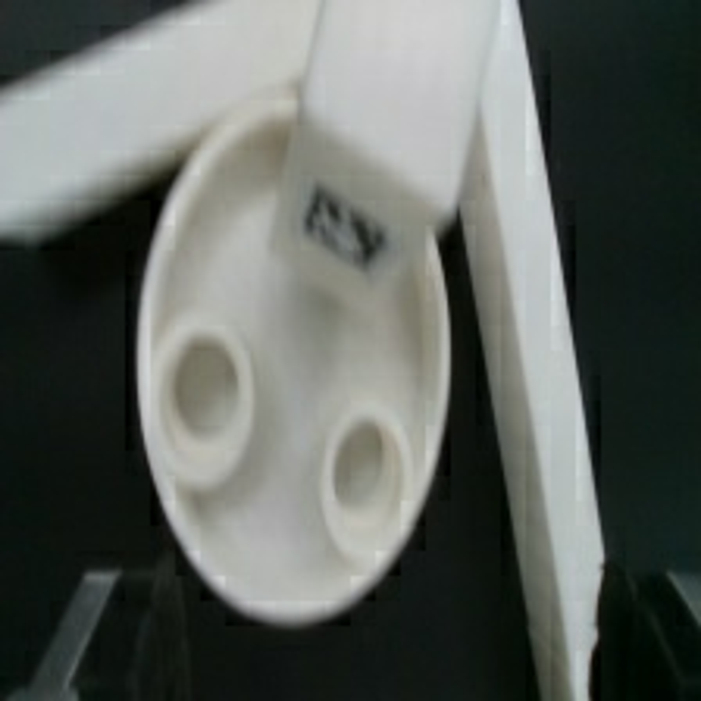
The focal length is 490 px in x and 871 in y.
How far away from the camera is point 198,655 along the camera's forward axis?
0.19 m

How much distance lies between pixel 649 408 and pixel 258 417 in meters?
0.18

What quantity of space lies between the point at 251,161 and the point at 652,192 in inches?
6.98

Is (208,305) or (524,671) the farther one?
(524,671)

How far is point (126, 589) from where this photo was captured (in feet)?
0.25

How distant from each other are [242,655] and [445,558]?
0.09 metres

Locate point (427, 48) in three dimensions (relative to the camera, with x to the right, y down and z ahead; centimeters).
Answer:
(1.5, -3.5, 10.3)

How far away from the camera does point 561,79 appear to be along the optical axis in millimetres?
211

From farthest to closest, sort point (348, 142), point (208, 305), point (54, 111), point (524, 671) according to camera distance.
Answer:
point (524, 671)
point (208, 305)
point (54, 111)
point (348, 142)

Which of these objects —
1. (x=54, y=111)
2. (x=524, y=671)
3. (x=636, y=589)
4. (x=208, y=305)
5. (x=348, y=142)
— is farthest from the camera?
(x=524, y=671)

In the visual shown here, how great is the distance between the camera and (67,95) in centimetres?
14.2

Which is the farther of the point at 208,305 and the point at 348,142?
the point at 208,305

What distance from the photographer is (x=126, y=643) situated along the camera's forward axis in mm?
70

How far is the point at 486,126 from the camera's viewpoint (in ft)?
0.57

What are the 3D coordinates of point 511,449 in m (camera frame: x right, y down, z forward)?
(0.063, 0.024, 0.200)

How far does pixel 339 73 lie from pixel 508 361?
0.11m

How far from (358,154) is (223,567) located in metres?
0.09

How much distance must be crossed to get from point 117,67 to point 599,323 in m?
0.20

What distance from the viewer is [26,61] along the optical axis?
0.17 metres

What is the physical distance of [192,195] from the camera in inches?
6.23

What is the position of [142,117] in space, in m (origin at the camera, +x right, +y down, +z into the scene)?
(-0.064, -0.039, 0.149)

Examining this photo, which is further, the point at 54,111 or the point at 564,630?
the point at 564,630

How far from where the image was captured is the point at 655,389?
0.746 ft
